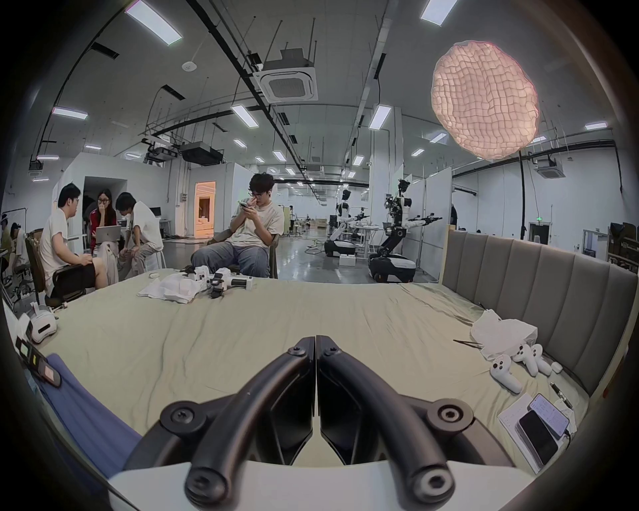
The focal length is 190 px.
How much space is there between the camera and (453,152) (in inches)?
218.91

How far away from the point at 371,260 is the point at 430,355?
232.9cm

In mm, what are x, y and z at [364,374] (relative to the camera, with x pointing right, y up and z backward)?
(18, -47, -65)

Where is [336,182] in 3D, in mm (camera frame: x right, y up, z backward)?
(696, 2953, -7185)

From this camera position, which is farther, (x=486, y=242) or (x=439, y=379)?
(x=486, y=242)

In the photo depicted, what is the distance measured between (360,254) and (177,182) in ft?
23.100

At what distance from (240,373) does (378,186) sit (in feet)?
19.998

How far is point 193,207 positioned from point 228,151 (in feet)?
8.722

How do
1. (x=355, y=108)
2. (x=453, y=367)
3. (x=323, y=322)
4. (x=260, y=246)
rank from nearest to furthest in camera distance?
(x=453, y=367)
(x=323, y=322)
(x=260, y=246)
(x=355, y=108)

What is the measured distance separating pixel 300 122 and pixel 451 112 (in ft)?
22.027

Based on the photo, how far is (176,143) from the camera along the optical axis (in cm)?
494.0

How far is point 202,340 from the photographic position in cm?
44.5

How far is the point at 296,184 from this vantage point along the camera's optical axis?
24.280ft

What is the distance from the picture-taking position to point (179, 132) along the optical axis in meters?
4.829

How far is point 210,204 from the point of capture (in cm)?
655.1

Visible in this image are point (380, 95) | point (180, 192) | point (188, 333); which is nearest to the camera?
point (188, 333)

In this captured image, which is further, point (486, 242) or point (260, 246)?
point (260, 246)

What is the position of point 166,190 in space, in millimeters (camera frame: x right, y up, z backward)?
(-5934, 2551, -5465)

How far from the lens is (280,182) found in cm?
733.1

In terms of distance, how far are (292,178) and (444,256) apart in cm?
750.5

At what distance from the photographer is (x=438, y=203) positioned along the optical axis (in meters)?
2.563

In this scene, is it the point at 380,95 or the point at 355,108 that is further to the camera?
the point at 355,108

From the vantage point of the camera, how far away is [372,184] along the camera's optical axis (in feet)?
18.280
